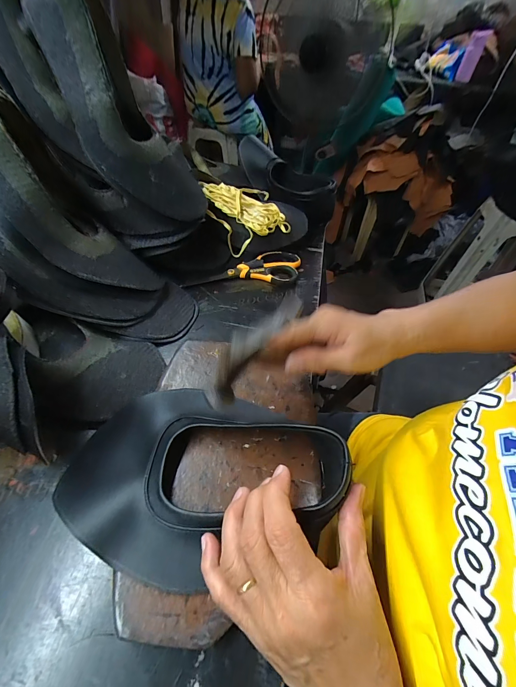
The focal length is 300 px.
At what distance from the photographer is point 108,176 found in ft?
1.181

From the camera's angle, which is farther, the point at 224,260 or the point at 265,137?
the point at 265,137

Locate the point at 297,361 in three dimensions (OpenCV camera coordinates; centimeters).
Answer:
(3.7, 1.6, 28.1)

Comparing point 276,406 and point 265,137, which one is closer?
point 276,406

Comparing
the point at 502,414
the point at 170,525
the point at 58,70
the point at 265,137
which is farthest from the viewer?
the point at 265,137

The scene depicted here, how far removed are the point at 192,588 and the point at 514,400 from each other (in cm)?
25.7

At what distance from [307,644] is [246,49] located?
2.035 meters

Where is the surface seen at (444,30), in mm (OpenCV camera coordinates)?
(890, -1492, 1438)

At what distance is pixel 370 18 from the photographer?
1.180 m

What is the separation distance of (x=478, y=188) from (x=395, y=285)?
0.627 m

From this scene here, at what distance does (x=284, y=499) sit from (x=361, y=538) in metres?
0.070

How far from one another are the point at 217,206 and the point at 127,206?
153mm

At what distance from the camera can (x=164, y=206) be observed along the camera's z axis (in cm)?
39.3

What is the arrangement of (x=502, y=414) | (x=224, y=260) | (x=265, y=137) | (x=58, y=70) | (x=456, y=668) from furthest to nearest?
(x=265, y=137) > (x=224, y=260) > (x=58, y=70) > (x=502, y=414) > (x=456, y=668)

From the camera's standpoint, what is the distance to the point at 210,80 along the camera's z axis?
141.7 cm

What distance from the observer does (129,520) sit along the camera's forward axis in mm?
240

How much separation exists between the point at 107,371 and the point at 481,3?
210.8 cm

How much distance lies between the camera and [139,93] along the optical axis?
1.546m

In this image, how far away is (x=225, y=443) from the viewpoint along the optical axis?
297 millimetres

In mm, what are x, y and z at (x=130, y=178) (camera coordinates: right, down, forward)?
(-153, -199, 364)

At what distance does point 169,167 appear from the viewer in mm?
390

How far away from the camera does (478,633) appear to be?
0.152 metres

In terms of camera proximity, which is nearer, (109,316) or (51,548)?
(51,548)
